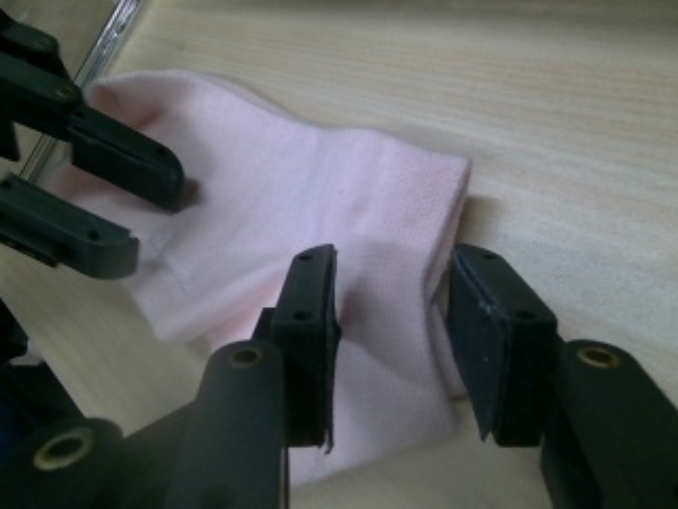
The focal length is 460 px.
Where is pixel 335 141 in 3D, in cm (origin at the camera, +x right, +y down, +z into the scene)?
(-0.1, -3.2, 13.1)

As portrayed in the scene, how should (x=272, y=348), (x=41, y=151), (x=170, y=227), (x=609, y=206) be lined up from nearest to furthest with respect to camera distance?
(x=272, y=348) < (x=609, y=206) < (x=170, y=227) < (x=41, y=151)

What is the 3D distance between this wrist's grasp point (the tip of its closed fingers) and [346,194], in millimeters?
24

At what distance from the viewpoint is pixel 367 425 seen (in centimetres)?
9.5

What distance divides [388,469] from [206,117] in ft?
0.46

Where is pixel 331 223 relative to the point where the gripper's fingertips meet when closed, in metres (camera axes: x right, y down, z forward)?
(-0.014, -0.014, 0.004)

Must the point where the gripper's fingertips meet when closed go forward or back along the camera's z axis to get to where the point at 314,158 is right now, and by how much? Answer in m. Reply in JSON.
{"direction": "forward", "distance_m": 0.028}

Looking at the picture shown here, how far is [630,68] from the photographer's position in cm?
10.5

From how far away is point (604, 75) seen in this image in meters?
0.11

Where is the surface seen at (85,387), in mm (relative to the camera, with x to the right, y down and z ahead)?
(-97, 51, 179)

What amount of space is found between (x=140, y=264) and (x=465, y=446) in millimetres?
130

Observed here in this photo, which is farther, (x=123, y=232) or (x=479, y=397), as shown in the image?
(x=123, y=232)

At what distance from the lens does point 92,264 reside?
0.453 feet

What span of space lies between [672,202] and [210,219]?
13.5cm

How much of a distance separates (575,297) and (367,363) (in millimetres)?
47

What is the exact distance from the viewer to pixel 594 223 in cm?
10.0

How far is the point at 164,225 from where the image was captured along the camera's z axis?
0.568ft

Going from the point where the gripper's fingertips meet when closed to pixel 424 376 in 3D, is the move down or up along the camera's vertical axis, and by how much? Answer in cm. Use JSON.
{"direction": "down", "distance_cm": 1.8}

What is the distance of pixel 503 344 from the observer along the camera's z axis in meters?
0.07

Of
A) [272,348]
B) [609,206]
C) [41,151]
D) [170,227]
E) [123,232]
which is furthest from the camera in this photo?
[41,151]

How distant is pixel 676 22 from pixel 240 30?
15.6 centimetres

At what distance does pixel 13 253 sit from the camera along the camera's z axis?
9.60 inches

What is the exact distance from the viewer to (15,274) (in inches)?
9.25

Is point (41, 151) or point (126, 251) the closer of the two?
point (126, 251)

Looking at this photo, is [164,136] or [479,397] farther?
[164,136]

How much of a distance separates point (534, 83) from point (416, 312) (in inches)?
2.74

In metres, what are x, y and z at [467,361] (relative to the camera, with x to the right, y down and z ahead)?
(0.023, 0.019, 0.081)
